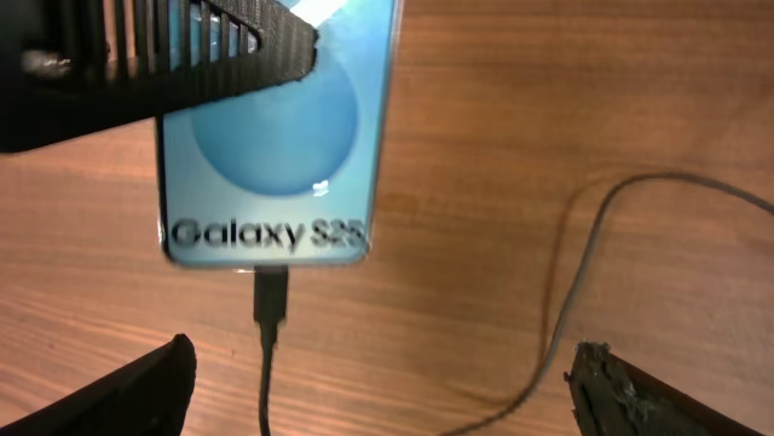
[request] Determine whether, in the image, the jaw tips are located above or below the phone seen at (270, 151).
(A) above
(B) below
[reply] (B) below
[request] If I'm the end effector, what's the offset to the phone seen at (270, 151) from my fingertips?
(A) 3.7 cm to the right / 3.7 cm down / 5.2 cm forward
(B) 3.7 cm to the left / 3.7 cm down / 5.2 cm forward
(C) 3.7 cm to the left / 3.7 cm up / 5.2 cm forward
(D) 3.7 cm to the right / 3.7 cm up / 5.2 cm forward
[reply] (C) 3.7 cm to the left / 3.7 cm up / 5.2 cm forward
